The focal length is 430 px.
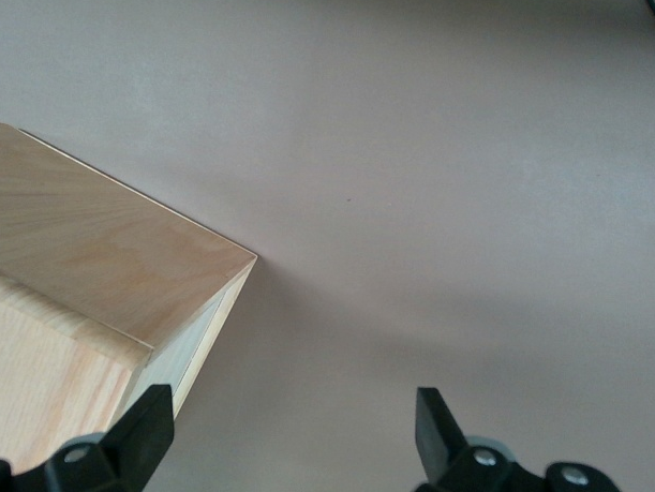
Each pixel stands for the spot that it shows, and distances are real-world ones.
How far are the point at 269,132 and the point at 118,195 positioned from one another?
0.183m

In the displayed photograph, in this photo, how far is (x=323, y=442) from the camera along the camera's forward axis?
0.570 m

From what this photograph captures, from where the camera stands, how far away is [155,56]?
48.6 cm

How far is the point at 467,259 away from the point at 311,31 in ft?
1.041

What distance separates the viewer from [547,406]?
1.787 feet

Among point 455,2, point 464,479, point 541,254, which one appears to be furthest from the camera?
point 541,254

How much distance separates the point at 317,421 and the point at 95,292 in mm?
387

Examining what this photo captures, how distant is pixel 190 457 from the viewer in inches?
23.26

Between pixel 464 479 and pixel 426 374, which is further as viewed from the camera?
pixel 426 374

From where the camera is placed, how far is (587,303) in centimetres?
51.6

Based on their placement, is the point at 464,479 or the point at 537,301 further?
the point at 537,301

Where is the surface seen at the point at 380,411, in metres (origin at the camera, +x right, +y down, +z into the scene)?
(0.068, 0.215, 0.556)

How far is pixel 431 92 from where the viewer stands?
0.476 meters

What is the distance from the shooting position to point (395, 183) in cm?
49.7

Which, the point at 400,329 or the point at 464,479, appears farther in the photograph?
the point at 400,329

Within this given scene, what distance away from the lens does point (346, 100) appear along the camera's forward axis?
1.578ft

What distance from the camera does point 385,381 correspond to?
54.7 cm

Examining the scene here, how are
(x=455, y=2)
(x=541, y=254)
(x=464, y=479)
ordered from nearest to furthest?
1. (x=464, y=479)
2. (x=455, y=2)
3. (x=541, y=254)

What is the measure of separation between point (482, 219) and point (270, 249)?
255mm

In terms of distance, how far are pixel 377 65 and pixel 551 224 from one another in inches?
10.71

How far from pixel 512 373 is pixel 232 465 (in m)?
0.389

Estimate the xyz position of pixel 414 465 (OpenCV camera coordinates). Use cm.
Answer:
(12.0, 30.5, 59.6)

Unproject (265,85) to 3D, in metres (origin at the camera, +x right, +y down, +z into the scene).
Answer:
(-0.071, -0.183, 0.481)
